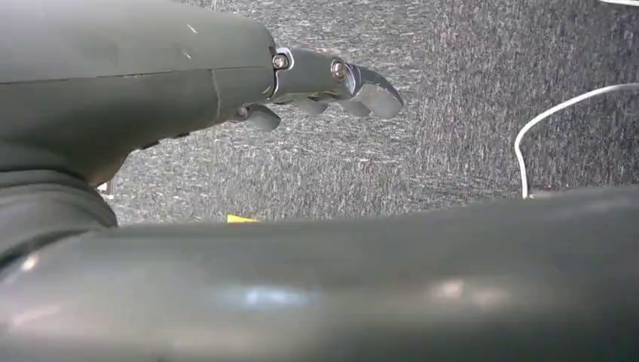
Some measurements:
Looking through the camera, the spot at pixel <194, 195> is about 17.4 inches away.
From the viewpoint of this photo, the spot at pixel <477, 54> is 11.5 inches away.
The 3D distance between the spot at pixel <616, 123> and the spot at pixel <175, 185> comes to 19.4 inches.
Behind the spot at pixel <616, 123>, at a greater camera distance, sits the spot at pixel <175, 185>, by 7.1 inches.
